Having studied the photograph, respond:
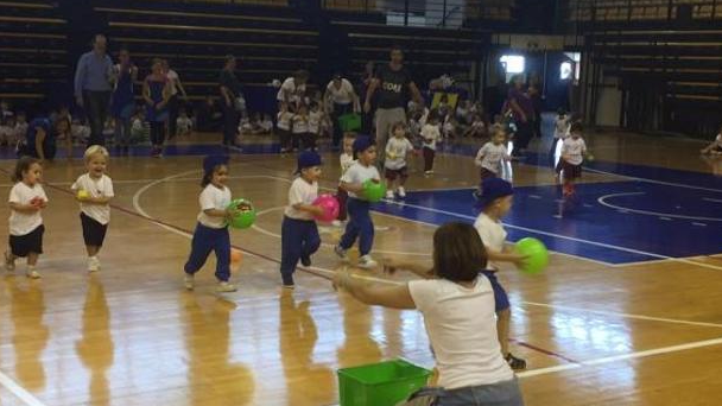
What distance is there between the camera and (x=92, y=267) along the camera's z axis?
9.60 metres

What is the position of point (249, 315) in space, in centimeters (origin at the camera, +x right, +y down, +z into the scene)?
(-86, 87, 821)

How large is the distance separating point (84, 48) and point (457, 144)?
28.9 ft

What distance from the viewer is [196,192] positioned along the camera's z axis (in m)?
14.9

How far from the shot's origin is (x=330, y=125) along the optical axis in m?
24.2

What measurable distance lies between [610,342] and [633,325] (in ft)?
1.96

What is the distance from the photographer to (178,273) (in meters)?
9.65

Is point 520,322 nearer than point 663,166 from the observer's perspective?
Yes

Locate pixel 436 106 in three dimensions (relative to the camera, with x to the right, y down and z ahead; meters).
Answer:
(1.91, -2.45, 26.78)

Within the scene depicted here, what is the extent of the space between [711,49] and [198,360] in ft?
76.3

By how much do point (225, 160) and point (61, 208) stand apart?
484 cm

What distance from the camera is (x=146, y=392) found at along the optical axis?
622 cm

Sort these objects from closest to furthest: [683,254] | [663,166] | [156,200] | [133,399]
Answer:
[133,399], [683,254], [156,200], [663,166]

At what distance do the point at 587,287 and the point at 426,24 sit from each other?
2309 cm

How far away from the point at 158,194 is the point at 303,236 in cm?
591

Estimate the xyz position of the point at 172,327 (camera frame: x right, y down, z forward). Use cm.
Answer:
(-139, 92, 777)

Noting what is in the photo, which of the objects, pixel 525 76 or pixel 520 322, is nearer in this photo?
pixel 520 322

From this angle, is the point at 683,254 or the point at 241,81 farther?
the point at 241,81

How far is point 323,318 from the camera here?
819 centimetres

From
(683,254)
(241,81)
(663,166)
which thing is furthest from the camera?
(241,81)

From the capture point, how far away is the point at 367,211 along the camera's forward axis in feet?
33.5

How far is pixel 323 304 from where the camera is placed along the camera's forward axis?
866cm

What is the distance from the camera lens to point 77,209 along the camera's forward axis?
517 inches
